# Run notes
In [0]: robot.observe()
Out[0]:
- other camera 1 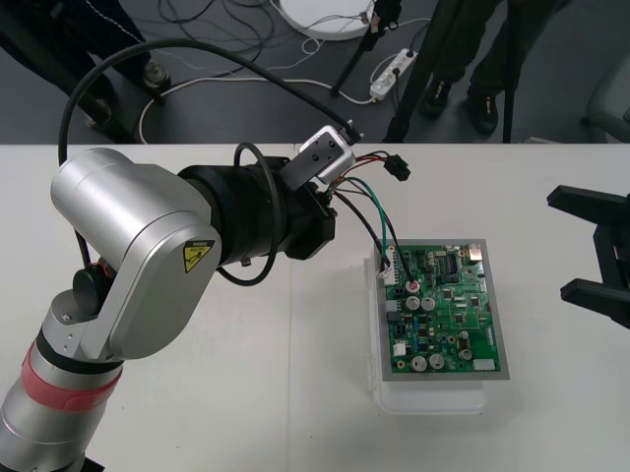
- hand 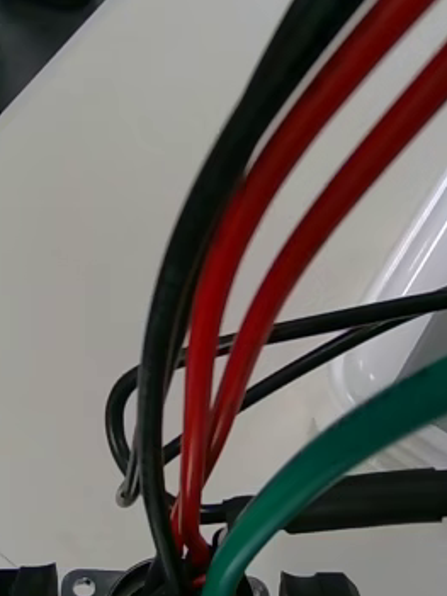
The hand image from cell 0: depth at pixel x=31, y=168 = 39.5 cm
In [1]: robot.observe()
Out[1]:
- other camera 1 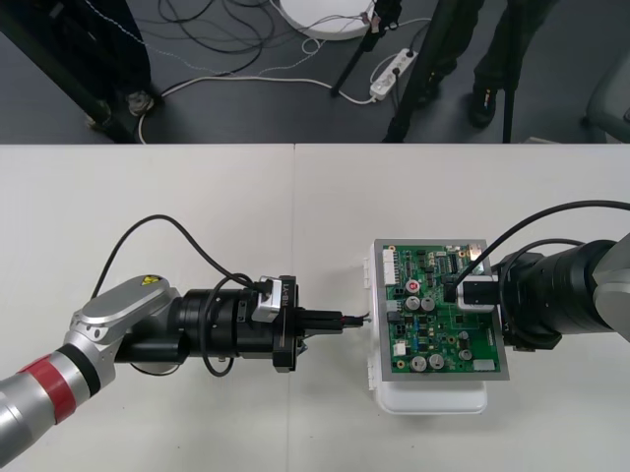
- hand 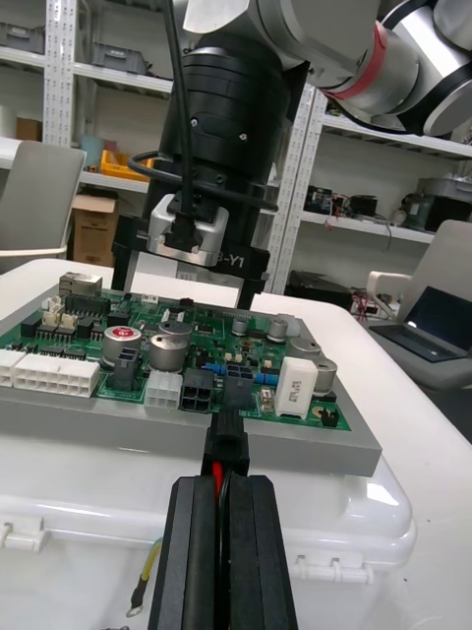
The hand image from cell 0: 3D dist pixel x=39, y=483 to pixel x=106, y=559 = 5.0 cm
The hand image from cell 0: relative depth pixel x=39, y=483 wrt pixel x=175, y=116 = -7.9 cm
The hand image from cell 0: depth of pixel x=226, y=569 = 7.7 cm
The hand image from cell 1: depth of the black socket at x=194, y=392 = 16.4 cm
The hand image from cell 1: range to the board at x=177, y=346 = 18.7 cm
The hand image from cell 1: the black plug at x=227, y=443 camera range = 11.4 cm
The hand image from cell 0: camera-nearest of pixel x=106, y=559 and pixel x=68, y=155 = pixel x=106, y=559
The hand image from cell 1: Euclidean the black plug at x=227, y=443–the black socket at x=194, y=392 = 5.3 cm
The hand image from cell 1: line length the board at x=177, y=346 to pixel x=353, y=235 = 279.4 cm
